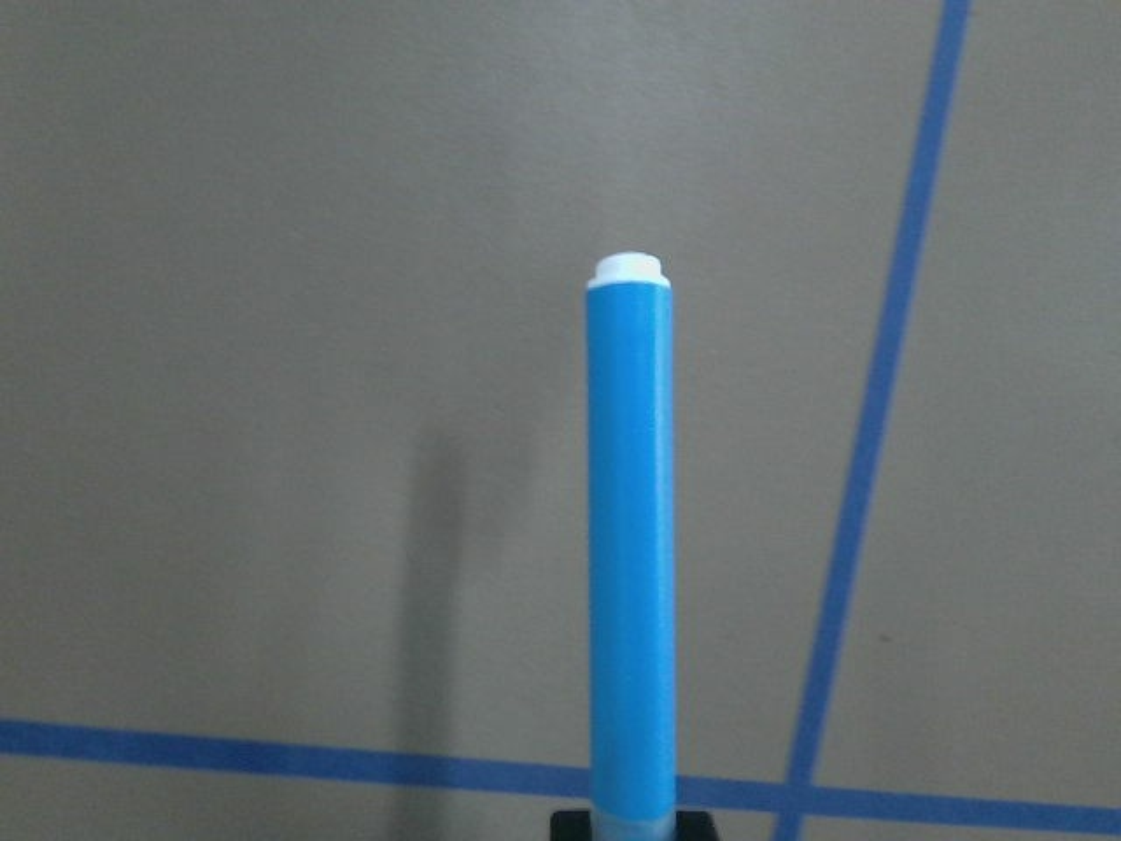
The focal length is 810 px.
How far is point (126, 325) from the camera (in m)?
0.24
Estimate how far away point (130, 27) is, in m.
0.23
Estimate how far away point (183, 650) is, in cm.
24.9
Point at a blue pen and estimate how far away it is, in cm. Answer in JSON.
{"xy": [627, 289], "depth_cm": 14.6}
